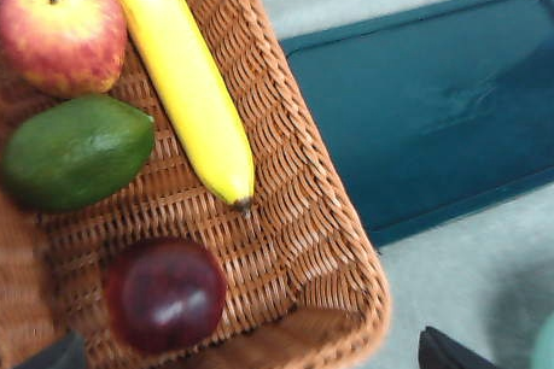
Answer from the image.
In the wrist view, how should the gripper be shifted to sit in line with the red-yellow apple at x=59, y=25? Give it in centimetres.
left: 10.1, up: 6.3
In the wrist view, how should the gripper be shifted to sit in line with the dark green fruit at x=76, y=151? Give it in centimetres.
left: 9.2, up: 0.3
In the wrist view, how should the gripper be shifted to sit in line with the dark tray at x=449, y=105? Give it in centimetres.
right: 14.4, up: 0.4
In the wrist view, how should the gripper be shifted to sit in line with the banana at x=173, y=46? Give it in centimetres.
left: 4.8, up: 5.1
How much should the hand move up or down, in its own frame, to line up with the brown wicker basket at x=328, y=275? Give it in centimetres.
down: 7.0
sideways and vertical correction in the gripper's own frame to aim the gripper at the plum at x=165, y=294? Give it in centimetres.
left: 4.3, down: 5.7
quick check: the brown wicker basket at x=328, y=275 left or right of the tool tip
right
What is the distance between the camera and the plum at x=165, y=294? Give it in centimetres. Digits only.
26.1
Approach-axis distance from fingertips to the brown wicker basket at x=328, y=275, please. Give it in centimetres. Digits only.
17.2
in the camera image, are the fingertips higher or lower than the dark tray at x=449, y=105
lower
